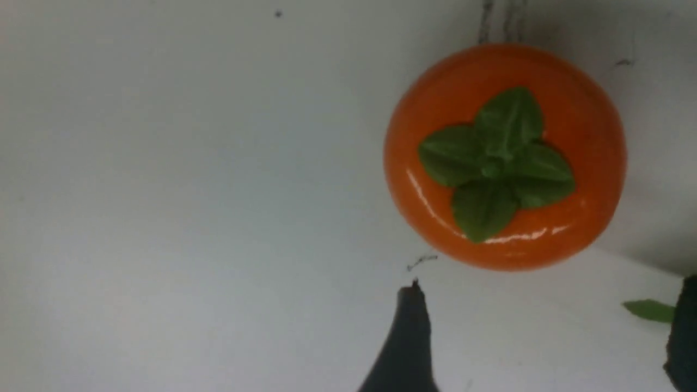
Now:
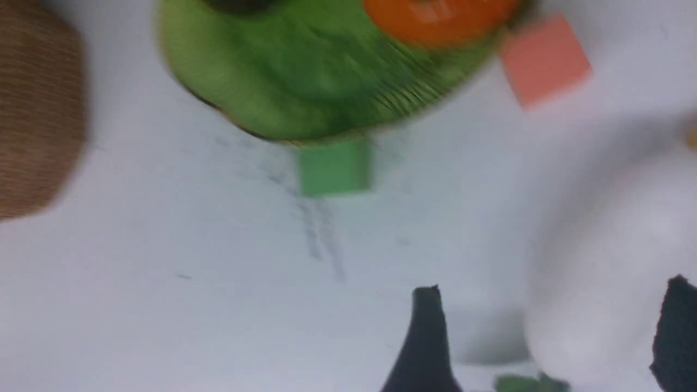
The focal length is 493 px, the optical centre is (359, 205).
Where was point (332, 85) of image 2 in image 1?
out of view
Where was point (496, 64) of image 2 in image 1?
out of view
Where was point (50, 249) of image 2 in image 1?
out of view
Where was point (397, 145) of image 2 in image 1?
out of view
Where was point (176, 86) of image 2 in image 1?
out of view
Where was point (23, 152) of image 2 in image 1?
out of view
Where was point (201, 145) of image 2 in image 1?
out of view
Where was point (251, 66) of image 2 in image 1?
out of view
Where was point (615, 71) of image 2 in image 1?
out of view
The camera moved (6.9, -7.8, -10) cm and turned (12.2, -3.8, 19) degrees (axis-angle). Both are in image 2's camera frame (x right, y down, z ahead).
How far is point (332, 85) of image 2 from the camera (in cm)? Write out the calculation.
In image 1: out of view, so can't triangulate
Estimated depth ≈ 31.3 cm
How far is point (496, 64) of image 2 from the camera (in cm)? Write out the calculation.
In image 1: out of view, so can't triangulate
Estimated depth ≈ 29.1 cm
